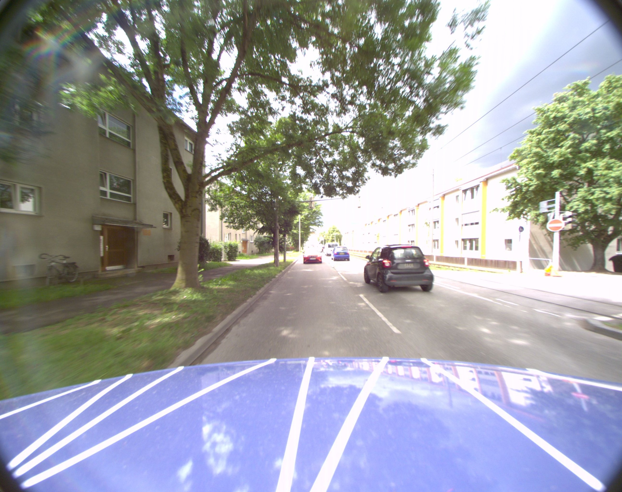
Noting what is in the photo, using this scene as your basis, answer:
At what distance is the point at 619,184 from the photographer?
1109 cm

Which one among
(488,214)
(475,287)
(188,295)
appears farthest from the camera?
(488,214)

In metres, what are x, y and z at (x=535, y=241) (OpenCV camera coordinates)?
(17.17, -0.56, 16.80)

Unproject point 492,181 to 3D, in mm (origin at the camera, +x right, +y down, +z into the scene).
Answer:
(16755, -6215, 20340)

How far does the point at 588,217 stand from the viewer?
1199 cm

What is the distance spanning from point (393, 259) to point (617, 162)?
1751cm

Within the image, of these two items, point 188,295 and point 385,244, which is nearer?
point 188,295

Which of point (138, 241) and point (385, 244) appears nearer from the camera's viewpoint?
point (138, 241)

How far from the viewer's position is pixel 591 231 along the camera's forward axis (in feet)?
47.4

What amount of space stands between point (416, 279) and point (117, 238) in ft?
44.1

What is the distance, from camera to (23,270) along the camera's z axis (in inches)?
288

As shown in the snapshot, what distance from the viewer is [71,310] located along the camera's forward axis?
5.51 metres

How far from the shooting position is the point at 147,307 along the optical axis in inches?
202

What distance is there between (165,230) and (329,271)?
10.3m

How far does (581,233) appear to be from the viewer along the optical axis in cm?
1470

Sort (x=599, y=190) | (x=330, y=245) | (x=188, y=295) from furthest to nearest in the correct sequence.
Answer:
(x=330, y=245), (x=599, y=190), (x=188, y=295)

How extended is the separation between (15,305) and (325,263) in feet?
56.4

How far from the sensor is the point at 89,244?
904 centimetres

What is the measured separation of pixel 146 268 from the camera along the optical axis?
11910mm

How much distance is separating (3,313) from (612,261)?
3003cm

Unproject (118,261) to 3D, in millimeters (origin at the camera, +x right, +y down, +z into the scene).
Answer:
(-9603, 665, 10826)

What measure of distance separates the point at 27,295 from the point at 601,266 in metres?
28.1

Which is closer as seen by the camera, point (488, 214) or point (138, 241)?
point (138, 241)
